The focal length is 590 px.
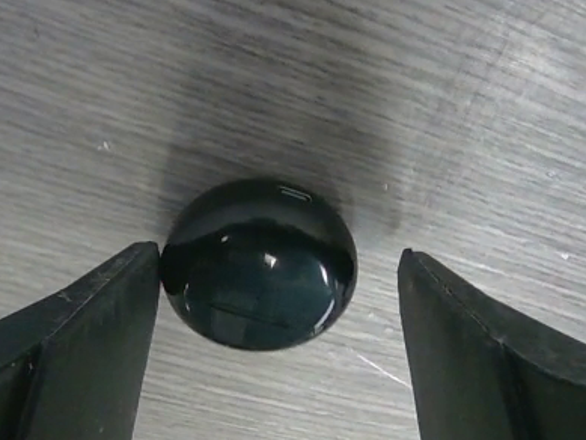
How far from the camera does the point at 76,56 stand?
127 mm

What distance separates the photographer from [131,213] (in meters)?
0.153

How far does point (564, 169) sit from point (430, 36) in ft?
0.170

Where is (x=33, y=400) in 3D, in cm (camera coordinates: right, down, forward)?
(-3.3, 2.3, 7.6)

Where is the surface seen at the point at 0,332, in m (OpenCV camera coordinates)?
(-0.044, 0.017, 0.088)

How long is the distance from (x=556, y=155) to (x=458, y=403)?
0.075m

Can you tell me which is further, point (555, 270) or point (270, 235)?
point (555, 270)

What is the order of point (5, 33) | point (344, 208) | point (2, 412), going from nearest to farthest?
point (2, 412)
point (5, 33)
point (344, 208)

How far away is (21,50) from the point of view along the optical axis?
126mm

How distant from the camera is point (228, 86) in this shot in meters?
0.132

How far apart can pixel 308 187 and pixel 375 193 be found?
0.69 inches

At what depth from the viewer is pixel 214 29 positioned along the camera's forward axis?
12.4cm

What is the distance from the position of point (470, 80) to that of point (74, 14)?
0.289 ft

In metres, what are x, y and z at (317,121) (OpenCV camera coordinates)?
(0.006, -0.023, 0.138)

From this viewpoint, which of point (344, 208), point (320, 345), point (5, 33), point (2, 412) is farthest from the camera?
point (320, 345)

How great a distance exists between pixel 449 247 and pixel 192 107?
79mm

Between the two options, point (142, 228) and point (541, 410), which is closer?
point (541, 410)

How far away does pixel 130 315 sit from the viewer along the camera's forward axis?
123mm

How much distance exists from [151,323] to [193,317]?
0.033ft

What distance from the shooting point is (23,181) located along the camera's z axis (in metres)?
0.146

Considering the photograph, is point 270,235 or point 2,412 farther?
point 270,235

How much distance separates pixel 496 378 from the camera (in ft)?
0.274

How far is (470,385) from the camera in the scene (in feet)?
0.309
